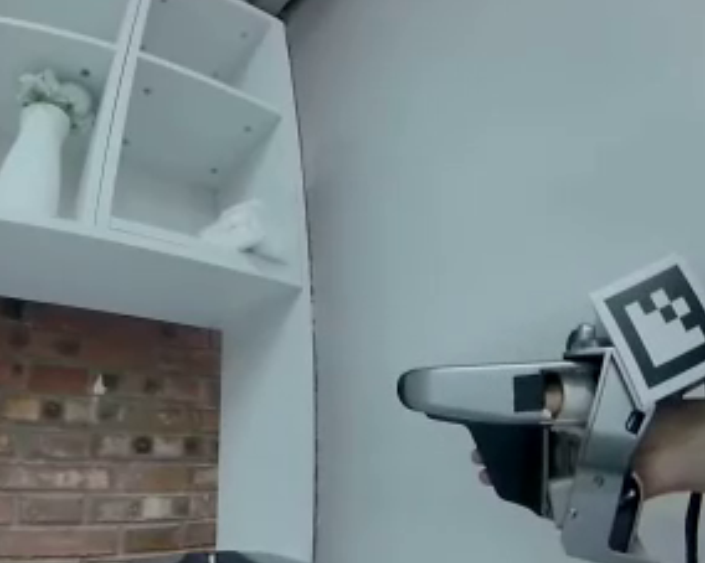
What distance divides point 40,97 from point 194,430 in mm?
634

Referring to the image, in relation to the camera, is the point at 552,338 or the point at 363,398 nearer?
the point at 552,338

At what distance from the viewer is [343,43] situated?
3.844 feet

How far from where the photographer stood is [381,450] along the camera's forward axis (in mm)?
752

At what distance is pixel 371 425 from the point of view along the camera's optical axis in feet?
2.584

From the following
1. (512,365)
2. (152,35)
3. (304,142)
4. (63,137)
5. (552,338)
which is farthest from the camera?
(304,142)

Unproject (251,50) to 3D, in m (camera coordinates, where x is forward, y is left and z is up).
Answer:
(0.799, 0.185, 0.523)

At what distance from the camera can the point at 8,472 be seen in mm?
359

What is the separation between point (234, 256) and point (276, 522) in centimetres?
37.0

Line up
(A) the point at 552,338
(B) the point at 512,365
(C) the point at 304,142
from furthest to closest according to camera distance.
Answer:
(C) the point at 304,142
(A) the point at 552,338
(B) the point at 512,365

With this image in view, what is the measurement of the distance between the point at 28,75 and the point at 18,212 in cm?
27.0

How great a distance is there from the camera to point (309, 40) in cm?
132.2

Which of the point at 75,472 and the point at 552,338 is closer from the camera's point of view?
the point at 75,472

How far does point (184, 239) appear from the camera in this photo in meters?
0.418

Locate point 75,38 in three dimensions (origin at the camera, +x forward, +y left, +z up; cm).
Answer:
(40.6, 33.8, 36.9)

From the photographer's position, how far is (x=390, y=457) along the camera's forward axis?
73.1 centimetres

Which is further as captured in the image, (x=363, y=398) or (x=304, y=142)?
(x=304, y=142)

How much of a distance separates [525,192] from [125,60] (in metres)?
0.669

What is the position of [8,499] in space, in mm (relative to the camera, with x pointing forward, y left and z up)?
(342, 509, -324)

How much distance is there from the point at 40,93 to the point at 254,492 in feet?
2.238

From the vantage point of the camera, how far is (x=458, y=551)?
58.0 centimetres

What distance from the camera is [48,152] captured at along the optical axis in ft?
1.300

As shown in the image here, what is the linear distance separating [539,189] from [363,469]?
632 millimetres
